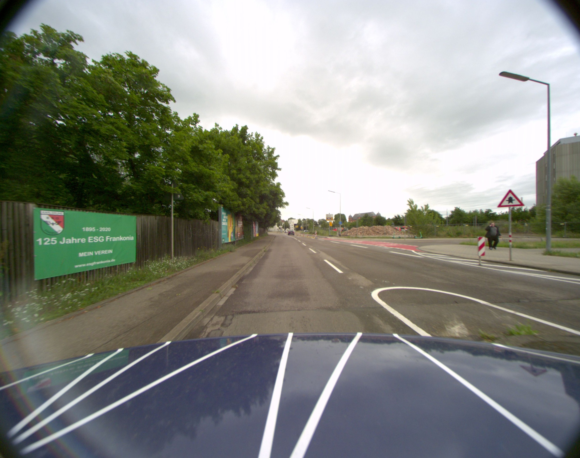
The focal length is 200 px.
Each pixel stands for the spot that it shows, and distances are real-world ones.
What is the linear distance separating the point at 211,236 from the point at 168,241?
3794 millimetres

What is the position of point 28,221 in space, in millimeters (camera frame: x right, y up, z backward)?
(-5287, 205, -4106)

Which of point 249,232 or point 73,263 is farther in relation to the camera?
point 249,232

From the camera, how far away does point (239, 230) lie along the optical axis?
1948 cm

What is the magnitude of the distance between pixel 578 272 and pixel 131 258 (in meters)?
15.9

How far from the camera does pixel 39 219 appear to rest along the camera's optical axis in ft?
14.1

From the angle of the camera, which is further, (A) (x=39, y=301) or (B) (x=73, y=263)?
(B) (x=73, y=263)

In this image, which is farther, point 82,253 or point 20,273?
point 82,253

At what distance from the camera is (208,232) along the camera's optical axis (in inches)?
461

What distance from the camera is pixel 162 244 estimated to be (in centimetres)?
797

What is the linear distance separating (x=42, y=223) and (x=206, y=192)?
5.19 metres

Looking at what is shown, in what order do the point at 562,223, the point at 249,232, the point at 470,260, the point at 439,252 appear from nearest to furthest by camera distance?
the point at 470,260
the point at 439,252
the point at 249,232
the point at 562,223

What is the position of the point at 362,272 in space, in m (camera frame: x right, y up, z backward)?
(2.91, -1.70, -8.31)

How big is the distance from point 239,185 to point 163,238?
869cm

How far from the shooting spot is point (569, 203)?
2782 cm

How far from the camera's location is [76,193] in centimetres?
969

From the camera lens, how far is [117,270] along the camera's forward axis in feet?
19.9

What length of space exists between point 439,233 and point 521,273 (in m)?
27.2

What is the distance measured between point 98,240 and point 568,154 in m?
95.2

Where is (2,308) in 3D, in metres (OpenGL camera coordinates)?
(-5.10, -1.37, -3.60)

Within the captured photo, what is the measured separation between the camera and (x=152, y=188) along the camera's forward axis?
7054mm

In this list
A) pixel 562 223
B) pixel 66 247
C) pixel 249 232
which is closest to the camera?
pixel 66 247

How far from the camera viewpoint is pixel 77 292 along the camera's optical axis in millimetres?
4511
